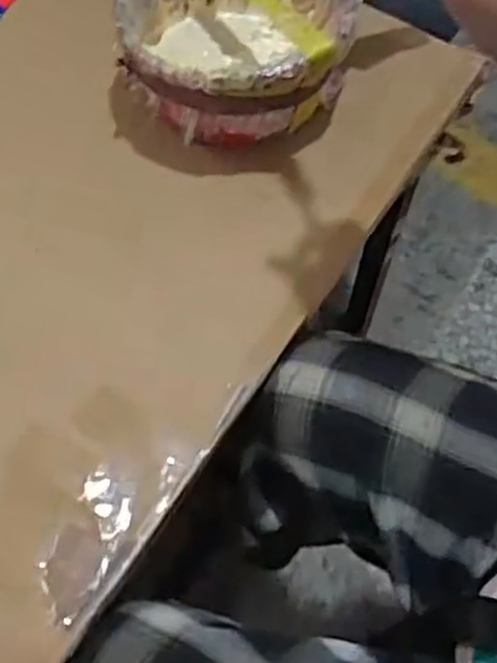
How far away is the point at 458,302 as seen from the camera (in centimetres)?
143.7

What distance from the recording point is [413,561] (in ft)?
1.813

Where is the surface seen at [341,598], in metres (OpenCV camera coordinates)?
(0.130, 0.374, 1.193)

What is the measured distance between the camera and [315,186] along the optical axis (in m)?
0.628

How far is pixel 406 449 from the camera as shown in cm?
52.3

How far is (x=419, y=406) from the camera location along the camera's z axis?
52.4 centimetres

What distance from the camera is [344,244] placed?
57.9 centimetres

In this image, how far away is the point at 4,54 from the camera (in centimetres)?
64.2

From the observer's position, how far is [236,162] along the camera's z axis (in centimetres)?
62.6

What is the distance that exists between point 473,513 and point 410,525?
4.2cm

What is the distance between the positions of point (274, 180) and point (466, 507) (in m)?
0.280

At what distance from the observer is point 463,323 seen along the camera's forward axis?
4.661ft

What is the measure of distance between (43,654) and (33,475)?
9.9cm

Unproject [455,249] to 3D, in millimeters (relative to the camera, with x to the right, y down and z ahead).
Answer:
(393, -167, 1475)

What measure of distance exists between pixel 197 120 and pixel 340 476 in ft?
0.940

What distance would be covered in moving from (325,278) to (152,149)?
7.18 inches

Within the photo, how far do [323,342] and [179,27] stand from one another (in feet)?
1.034

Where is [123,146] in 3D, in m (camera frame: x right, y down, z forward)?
(-0.109, -0.162, 0.635)
